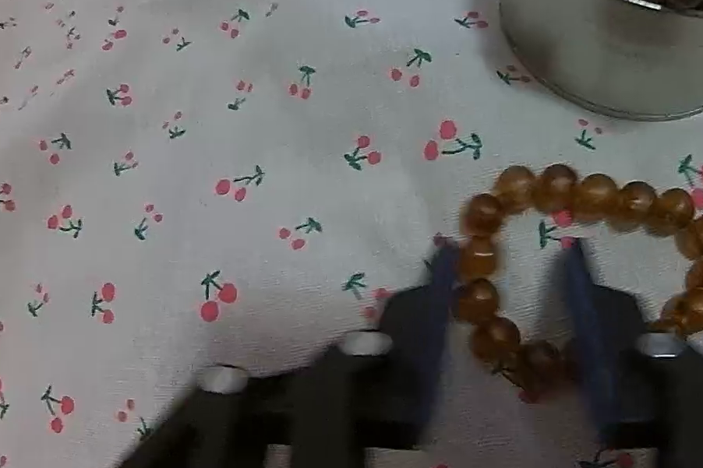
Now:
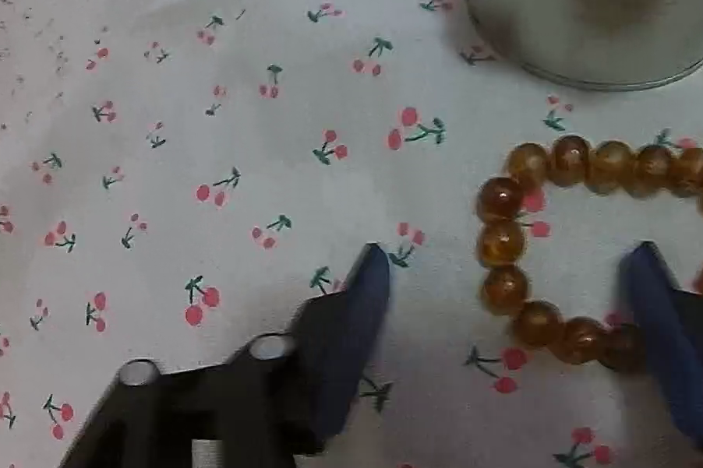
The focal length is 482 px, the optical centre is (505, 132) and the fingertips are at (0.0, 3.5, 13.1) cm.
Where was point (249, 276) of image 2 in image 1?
[272, 275]
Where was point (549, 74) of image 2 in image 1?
[580, 99]
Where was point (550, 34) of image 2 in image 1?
[585, 62]
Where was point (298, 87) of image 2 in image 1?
[331, 90]
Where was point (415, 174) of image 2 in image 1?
[452, 186]
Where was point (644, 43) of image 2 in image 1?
[671, 79]
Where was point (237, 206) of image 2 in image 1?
[259, 204]
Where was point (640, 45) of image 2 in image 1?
[666, 80]
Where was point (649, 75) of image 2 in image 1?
[672, 108]
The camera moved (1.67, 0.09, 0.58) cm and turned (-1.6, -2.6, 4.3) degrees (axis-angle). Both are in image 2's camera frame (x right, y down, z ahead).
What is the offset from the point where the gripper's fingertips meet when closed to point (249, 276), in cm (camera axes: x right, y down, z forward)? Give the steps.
Match in image 1: (272, 275)
Lens distortion: too large to triangulate
Estimated depth ≈ 12.4 cm
Right of the camera ≈ -7.6 cm
Down from the camera ≈ 4.3 cm
Offset = (right, down, depth) − fingertips = (-7.6, 4.3, 12.4) − (0.0, 3.5, 13.1) = (-7.6, 0.8, -0.7) cm
Would the fingertips close on that exact spot? no
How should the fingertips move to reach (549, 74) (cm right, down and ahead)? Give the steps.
Match in image 1: (580, 99)
Lens distortion: small
Corrected for the turn = (580, 99) rotated by (1.6, 2.6, -4.3) degrees = (600, 79)
Disparity in x = 600 − 549 = 51 px
Pixels from centre = 600 − 505 = 95 px
Depth = (focal length × move right − pixels from centre × move ahead) ÷ disparity = (482 × 1.67 − 95 × 0.58) ÷ 51 = (804.94 − 55.1) ÷ 51 = 749.84 ÷ 51 = 14.7 cm
Right of the camera = (x − centre x) × depth ÷ focal length = (549 − 505) × 14.7 ÷ 482 = 1.3 cm
Down from the camera = (y − centre y) × depth ÷ focal length = (74 − 132) × 14.7 ÷ 482 = -1.8 cm
Offset = (right, down, depth) − fingertips = (1.3, -1.8, 14.7) − (0.0, 3.5, 13.1) = (1.3, -5.3, 1.6) cm
Would the fingertips close on that exact spot? no
